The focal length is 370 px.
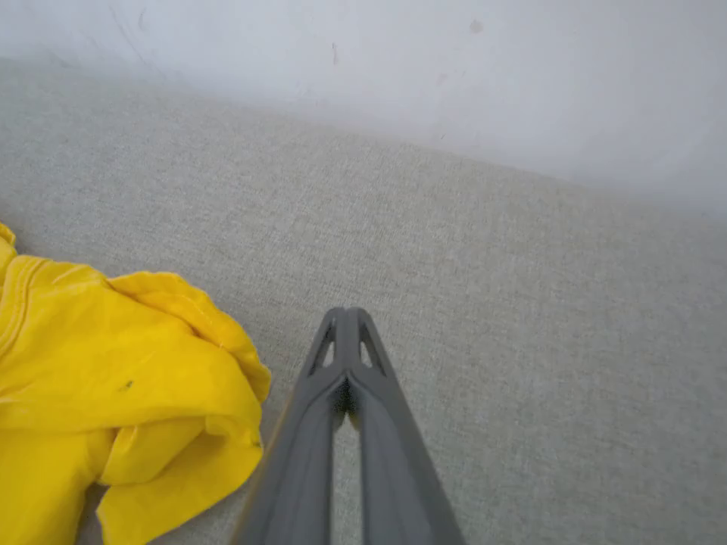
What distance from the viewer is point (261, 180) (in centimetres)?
25.1

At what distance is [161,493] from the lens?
0.439 feet

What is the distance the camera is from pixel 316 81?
1.264 feet

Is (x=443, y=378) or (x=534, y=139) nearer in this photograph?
(x=443, y=378)

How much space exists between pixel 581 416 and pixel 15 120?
438 mm

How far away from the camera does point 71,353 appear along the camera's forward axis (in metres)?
0.141

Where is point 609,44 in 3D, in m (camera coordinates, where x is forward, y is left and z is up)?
(0.277, -0.183, 0.170)

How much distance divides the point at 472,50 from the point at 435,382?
0.279m

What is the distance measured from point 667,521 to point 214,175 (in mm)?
301

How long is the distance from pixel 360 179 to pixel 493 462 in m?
0.186

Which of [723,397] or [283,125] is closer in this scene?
[723,397]

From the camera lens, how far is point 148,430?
4.98 inches

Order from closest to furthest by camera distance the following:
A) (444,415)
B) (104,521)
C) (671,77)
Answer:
(104,521)
(444,415)
(671,77)

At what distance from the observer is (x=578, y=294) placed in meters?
0.216

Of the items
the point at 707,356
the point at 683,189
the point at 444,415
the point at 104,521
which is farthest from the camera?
the point at 683,189

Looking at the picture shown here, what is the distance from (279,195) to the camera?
9.58 inches

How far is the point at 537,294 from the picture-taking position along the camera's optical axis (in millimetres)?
212

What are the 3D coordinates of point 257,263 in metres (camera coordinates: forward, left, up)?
(0.210, 0.061, 0.005)

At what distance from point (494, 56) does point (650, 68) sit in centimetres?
11.5

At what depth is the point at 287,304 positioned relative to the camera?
196mm

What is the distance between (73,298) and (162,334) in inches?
1.71

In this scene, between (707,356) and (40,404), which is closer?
(40,404)

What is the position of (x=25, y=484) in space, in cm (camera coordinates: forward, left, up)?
(12.4, 12.2, -7.7)
